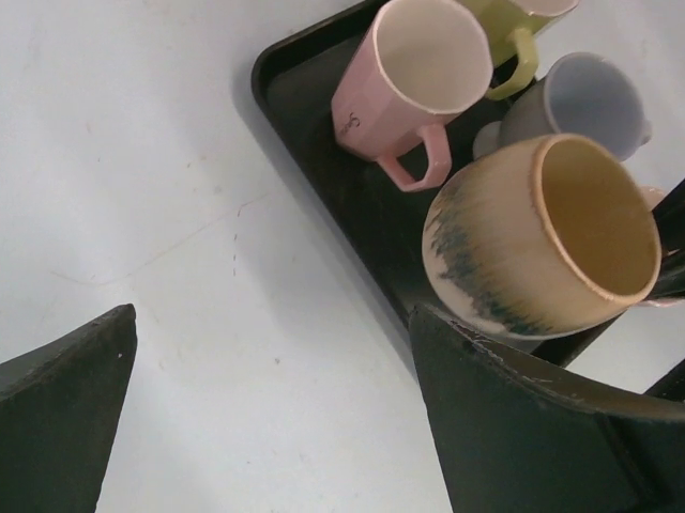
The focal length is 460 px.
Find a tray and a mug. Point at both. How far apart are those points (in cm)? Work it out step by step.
Tray: pixel (299, 70), depth ≈ 38.7 cm
Mug: pixel (541, 235), depth ≈ 19.4 cm
Difference in the image plane ≈ 17.6 cm
Depth difference = 38.7 − 19.4 = 19.3 cm
Distance = √(difference in the image plane² + depth difference²) = √(17.6² + 19.3²) = 26.1 cm
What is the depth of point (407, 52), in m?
0.325
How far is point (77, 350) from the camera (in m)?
0.105
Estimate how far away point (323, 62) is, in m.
0.393
